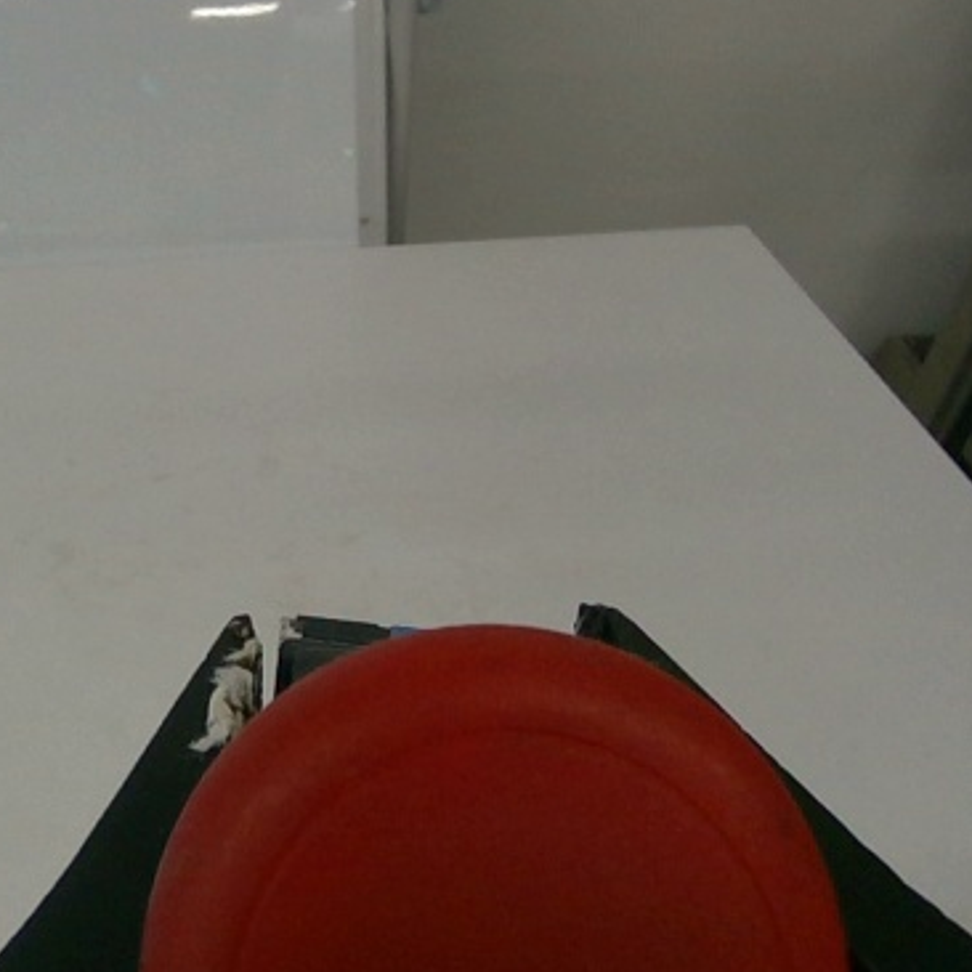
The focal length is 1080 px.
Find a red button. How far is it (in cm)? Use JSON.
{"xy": [500, 843], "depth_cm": 6.3}
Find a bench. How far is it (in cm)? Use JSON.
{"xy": [253, 468], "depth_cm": 52.9}
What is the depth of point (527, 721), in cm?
6.5
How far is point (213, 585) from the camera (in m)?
0.471
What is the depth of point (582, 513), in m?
0.512
